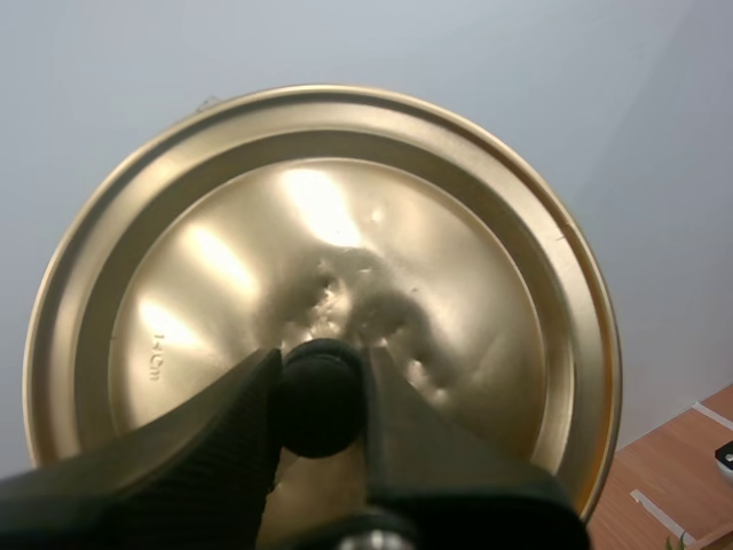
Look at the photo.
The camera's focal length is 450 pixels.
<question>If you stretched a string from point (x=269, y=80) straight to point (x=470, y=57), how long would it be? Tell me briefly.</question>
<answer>roughly 0.192 m</answer>
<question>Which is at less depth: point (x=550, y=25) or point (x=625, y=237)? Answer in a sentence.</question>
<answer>The nearer one is point (x=550, y=25).</answer>
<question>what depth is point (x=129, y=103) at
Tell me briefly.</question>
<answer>Somewhere near 0.363 m.</answer>
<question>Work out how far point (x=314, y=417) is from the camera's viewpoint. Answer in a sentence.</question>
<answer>It's 0.111 m away.</answer>
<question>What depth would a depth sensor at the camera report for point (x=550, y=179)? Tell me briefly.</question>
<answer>Close to 0.480 m.</answer>
